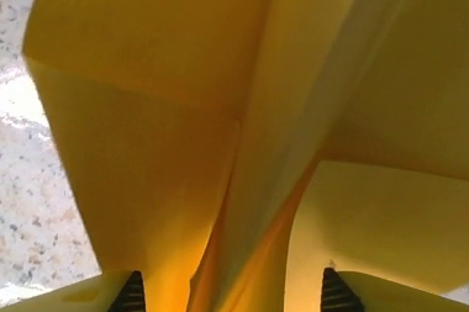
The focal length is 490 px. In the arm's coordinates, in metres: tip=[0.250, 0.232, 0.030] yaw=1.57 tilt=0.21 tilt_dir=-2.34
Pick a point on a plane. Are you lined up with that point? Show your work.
Plane: pixel (323, 25)
Spot straight below the gripper: (238, 271)
Error right in the image ≈ 0.015 m
Error up in the image ≈ 0.051 m
Image right, in the arm's axes = (cos(yaw), sin(yaw)) = (cos(1.57), sin(1.57)) = (0.001, 1.000)
Image up, in the arm's axes = (-sin(yaw), cos(yaw)) = (-1.000, 0.001)
Move = error right × image right + error up × image up = 0.015 × (0.001, 1.000) + 0.051 × (-1.000, 0.001) = (-0.051, 0.015) m
New position = tip + move = (0.250, 0.232) + (-0.051, 0.015) = (0.199, 0.247) m
Distance to move = √((-0.051)² + 0.015²) = 0.053 m
Lined up (within 0.02 m)? 0.053 ≥ 0.02, so no
